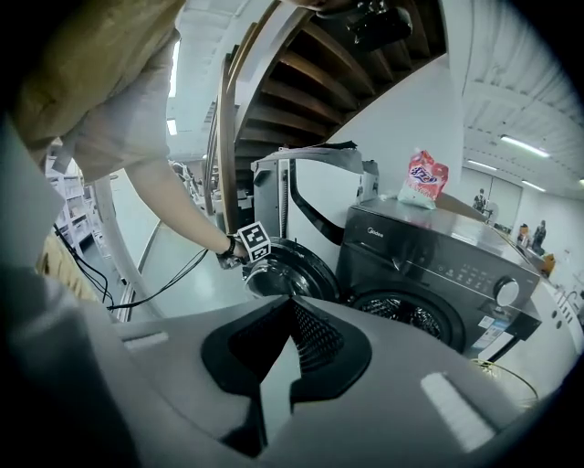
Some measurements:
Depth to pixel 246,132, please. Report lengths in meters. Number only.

1.23

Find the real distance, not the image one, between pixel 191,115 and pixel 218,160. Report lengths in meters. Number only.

2.55

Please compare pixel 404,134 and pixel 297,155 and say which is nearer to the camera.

pixel 297,155

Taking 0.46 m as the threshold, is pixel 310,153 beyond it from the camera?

Yep.

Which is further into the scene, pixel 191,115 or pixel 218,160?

pixel 191,115

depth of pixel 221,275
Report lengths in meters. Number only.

1.37

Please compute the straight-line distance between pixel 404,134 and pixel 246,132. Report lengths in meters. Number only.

1.68

